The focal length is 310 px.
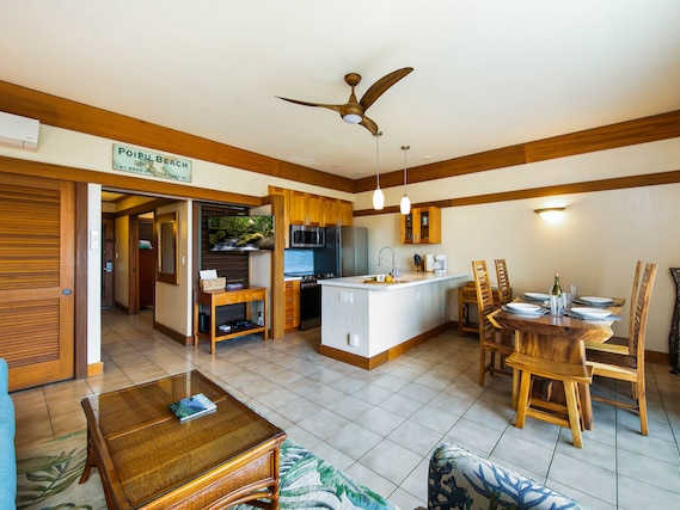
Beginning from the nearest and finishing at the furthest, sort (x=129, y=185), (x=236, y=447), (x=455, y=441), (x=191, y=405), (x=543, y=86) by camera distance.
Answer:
1. (x=236, y=447)
2. (x=191, y=405)
3. (x=455, y=441)
4. (x=543, y=86)
5. (x=129, y=185)

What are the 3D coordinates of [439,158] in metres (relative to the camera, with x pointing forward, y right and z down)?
(5.11, 1.67, -1.62)

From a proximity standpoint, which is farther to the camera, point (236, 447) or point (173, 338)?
point (173, 338)

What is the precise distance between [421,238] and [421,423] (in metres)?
3.54

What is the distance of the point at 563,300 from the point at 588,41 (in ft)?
6.72

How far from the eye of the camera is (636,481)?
1.73 m

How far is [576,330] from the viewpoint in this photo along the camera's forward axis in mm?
2134

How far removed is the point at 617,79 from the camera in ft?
8.91

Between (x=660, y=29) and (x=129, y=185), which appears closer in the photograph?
(x=660, y=29)

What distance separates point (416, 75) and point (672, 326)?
397cm

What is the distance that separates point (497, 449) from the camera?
2.05m

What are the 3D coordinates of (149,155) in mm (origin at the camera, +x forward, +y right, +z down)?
(3895, -2308, -1214)

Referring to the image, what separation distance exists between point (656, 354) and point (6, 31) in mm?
6802

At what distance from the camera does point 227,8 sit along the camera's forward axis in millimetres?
2042

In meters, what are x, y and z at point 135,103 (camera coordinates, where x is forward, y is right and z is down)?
(3.34, -2.12, -1.59)

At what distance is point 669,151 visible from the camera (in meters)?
3.41

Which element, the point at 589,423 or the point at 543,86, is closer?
the point at 589,423

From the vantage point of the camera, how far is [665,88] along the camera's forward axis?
113 inches

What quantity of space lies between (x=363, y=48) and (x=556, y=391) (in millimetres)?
3229

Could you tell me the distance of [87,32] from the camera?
7.53 ft

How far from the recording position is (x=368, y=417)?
2.50m

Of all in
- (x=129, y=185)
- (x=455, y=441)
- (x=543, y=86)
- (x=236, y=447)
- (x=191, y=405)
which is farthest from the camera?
(x=129, y=185)

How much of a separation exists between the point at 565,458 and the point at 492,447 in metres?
0.44
